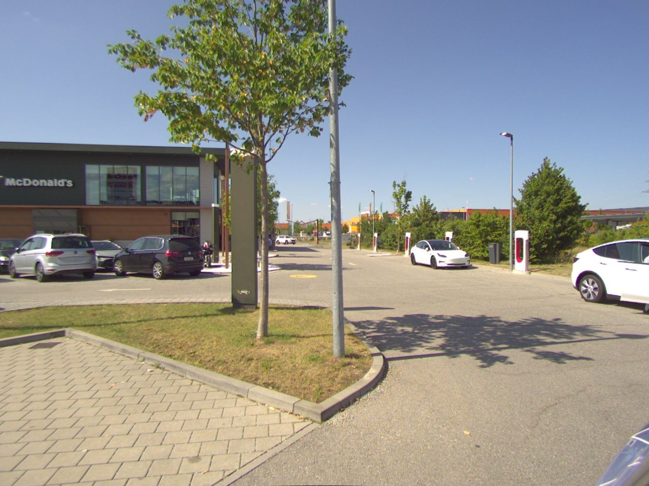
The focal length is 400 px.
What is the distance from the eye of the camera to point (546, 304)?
9.62 metres

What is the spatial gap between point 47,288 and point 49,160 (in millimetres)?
30760

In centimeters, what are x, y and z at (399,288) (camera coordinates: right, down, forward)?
(219, 130, 1180)

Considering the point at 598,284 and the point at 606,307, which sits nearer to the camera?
the point at 606,307

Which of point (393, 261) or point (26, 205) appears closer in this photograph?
point (393, 261)

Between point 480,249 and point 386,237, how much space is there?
64.6 feet

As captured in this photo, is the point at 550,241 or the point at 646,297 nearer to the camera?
the point at 646,297

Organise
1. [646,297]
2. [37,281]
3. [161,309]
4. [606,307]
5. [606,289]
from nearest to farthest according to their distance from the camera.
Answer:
[161,309] → [646,297] → [606,307] → [606,289] → [37,281]

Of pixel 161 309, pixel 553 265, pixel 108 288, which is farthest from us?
pixel 553 265

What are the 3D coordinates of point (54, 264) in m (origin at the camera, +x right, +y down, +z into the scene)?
(-9.34, 0.72, 13.86)

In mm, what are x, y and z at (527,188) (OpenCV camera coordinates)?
(11956, -3073, 23762)

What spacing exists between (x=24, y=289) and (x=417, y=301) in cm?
1114

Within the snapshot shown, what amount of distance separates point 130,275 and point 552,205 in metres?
21.7

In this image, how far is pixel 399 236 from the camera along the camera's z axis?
1582 inches

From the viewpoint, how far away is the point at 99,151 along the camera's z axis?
35575mm

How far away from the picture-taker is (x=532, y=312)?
8.41m

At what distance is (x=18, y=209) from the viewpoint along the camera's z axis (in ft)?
118

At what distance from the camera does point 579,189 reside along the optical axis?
23.1m

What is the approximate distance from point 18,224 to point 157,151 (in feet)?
46.2

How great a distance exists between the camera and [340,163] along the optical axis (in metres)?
4.71

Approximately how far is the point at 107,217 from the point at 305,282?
31.3m

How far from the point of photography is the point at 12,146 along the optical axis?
112 feet

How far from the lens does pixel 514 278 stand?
1553 cm
